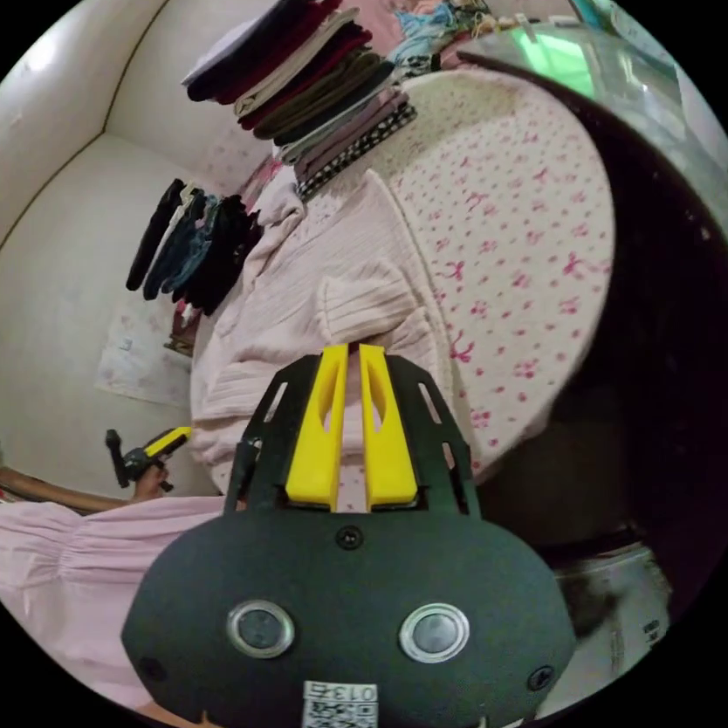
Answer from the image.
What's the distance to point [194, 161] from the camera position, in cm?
I'd say 182.1 centimetres.
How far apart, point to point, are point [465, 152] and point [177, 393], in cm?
Approximately 247.5 centimetres.
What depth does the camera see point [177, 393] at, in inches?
Depth: 71.3 inches.
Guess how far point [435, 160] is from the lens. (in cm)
I'd estimate 32.5 centimetres.
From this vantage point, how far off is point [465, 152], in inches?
About 11.3 inches from the camera.
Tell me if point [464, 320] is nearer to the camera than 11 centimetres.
No
